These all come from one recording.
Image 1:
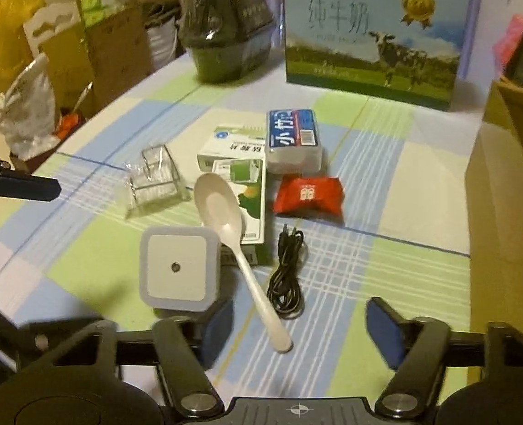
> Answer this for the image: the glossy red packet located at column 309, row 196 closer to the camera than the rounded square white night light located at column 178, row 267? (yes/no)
No.
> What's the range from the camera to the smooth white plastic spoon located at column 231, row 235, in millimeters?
286
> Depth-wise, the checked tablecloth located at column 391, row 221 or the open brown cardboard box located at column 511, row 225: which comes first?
open brown cardboard box
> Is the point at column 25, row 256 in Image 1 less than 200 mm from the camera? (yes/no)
No.
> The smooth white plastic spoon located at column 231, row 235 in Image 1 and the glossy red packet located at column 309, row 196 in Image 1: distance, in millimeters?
89
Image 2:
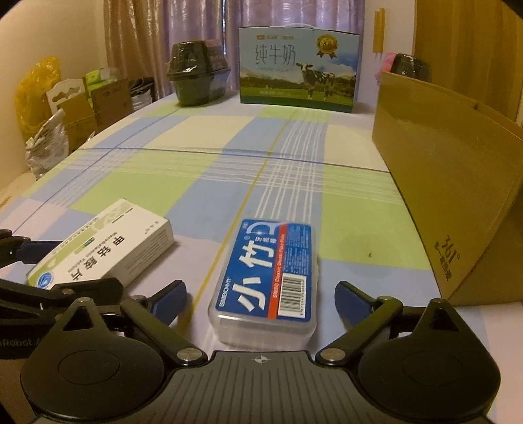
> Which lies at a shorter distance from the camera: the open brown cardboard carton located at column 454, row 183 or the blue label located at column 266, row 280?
blue label
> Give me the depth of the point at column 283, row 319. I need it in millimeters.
102
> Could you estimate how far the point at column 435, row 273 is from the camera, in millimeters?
161
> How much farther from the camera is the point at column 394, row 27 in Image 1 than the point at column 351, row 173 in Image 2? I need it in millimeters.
120
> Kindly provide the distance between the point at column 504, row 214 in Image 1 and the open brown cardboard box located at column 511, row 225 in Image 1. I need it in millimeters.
20
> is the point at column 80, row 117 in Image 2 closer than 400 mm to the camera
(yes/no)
No.
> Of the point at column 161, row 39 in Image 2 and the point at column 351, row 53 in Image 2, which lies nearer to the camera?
point at column 351, row 53 in Image 2
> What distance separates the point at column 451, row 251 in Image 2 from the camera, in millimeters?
141
